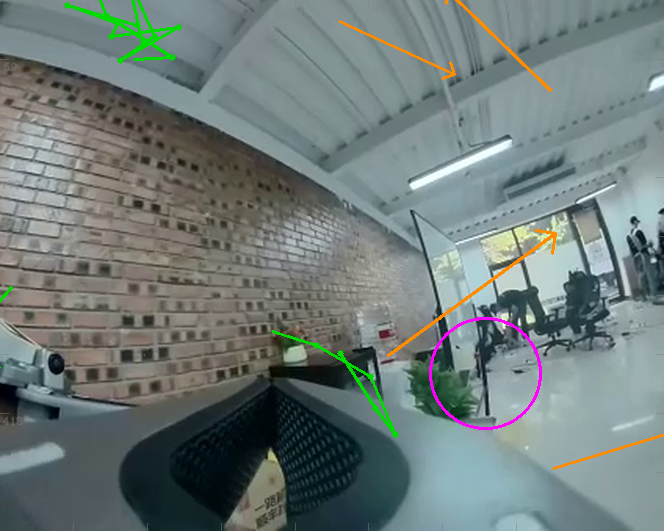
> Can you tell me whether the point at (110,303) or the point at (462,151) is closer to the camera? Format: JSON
{"answer": "point at (110,303)"}
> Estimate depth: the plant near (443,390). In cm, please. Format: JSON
{"answer_cm": 63.6}
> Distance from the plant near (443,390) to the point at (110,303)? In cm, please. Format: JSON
{"answer_cm": 109.8}
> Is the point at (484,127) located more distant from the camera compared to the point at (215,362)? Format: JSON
{"answer": true}
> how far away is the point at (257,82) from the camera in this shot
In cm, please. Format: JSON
{"answer_cm": 143.4}
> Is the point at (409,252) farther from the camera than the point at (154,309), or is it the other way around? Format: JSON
{"answer": "point at (409,252)"}
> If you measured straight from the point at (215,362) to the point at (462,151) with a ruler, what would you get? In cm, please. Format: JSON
{"answer_cm": 301.1}
